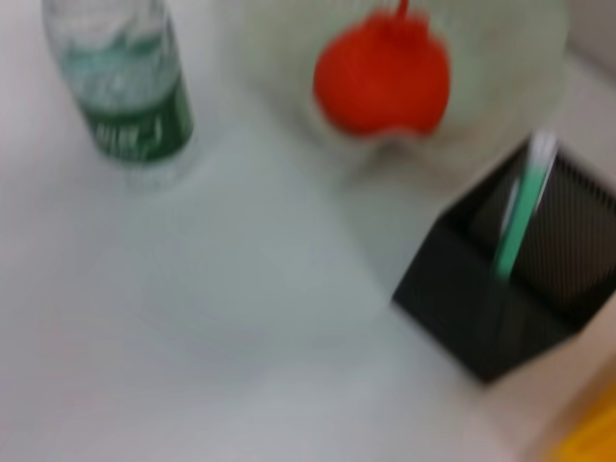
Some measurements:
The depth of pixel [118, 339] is 31.6 cm.
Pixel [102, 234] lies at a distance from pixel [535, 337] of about 24.2 cm.
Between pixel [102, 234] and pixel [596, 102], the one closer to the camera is pixel [102, 234].
